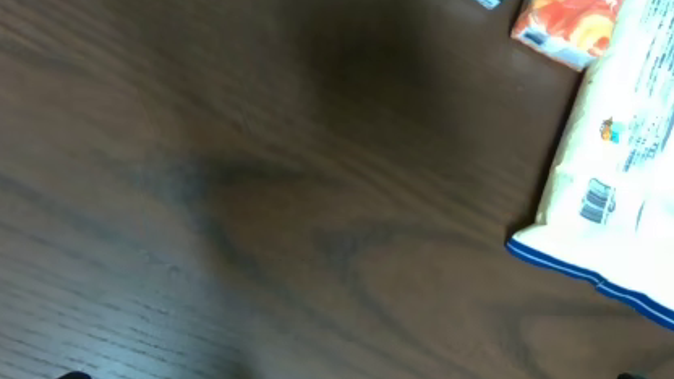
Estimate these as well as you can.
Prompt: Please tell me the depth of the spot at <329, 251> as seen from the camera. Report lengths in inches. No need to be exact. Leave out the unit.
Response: 11

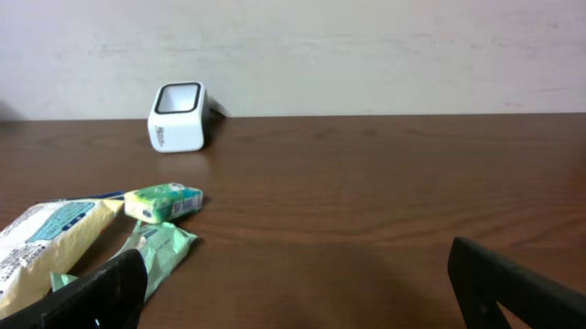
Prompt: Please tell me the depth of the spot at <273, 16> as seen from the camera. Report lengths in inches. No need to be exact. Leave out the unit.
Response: 20

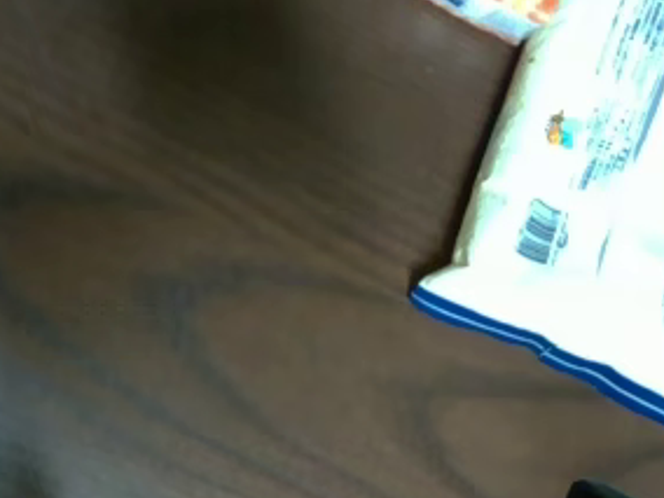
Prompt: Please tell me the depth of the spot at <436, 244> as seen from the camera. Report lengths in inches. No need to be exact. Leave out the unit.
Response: 13

